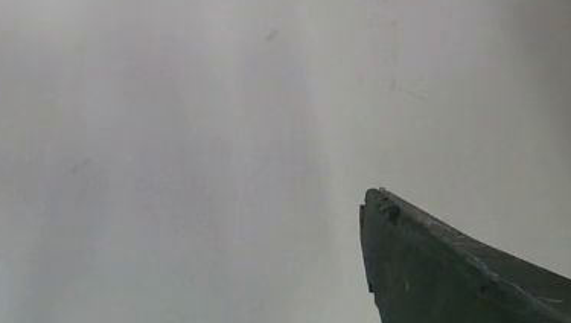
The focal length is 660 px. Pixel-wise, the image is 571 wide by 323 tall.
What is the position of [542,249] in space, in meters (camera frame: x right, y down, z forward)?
(0.100, 0.034, 0.281)

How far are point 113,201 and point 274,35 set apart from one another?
120 mm

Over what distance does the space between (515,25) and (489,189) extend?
0.108 metres

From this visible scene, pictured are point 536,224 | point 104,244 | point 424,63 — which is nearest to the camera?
point 104,244

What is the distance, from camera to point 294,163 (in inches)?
11.11

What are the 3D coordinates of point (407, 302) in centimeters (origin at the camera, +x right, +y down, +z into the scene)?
(2.2, 2.6, 12.8)

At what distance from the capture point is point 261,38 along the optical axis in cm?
32.0

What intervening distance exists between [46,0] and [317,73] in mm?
139

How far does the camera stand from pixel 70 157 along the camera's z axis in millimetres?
263

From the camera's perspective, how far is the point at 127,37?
305 mm

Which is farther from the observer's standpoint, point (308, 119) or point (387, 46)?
point (387, 46)

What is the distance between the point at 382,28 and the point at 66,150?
170 millimetres

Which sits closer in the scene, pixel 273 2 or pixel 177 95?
pixel 177 95

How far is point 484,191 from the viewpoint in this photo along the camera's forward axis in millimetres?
292

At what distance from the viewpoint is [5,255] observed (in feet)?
0.770

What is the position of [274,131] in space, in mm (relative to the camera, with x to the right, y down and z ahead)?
(-6, -13, 290)

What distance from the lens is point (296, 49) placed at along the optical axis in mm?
319

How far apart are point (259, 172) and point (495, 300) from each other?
18.6cm

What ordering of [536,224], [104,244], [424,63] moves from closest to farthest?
[104,244], [536,224], [424,63]

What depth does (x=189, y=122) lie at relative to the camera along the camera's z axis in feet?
0.933

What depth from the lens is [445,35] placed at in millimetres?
342

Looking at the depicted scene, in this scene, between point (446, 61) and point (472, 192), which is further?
point (446, 61)
